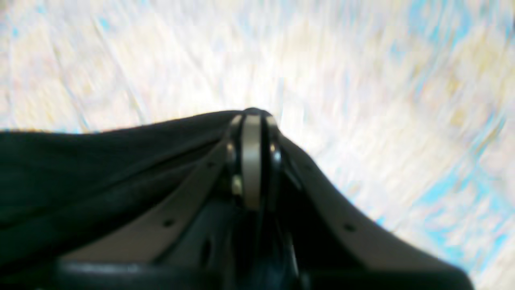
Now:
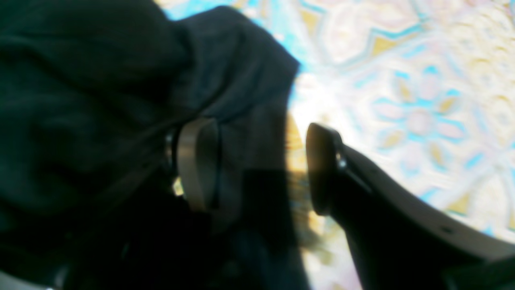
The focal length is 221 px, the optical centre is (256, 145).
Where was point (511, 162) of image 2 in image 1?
[414, 217]
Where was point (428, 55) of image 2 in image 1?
[341, 162]
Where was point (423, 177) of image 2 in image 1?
hidden
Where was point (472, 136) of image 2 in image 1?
[380, 205]
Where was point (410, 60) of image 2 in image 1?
[331, 167]
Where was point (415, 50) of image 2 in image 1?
[333, 160]
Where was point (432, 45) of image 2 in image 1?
[343, 155]
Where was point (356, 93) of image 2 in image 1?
hidden
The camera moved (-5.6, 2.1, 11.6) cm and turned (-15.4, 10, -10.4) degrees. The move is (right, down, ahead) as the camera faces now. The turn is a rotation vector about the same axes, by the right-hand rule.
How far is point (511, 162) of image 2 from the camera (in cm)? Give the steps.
In image 1: (414, 217)
Lens distortion: too large to triangulate
Depth by eye ≈ 13.5 cm
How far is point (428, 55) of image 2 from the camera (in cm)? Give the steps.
In image 1: (341, 162)
Lens distortion: small
With the camera's turn undone = (341, 162) rotated by (15.4, -10, 10.4) degrees = (301, 114)
Parallax in x = 301 - 428 = -127 px
Pixels from centre = 301 - 256 = 45 px
Depth = (focal length * move right - pixels from centre * move ahead) / parallax = (221 * (-5.6) - 45 * 11.6) / (-127) = (-1237.6 - 522) / (-127) = -1759.6 / (-127) = 13.9 cm
